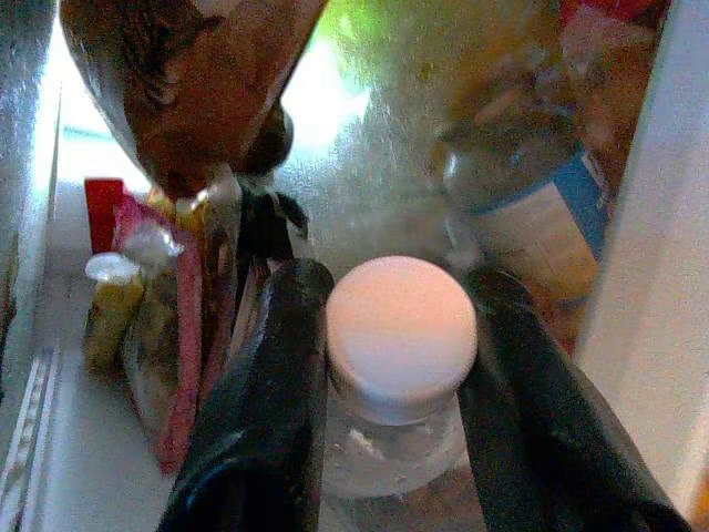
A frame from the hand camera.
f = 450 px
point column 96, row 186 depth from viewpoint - 40.9 centimeters
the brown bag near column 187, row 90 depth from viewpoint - 24.3 centimeters
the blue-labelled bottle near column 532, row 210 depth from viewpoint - 24.3 centimeters
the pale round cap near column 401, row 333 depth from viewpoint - 8.0 centimeters
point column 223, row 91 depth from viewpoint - 25.2 centimeters
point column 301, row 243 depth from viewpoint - 29.8 centimeters
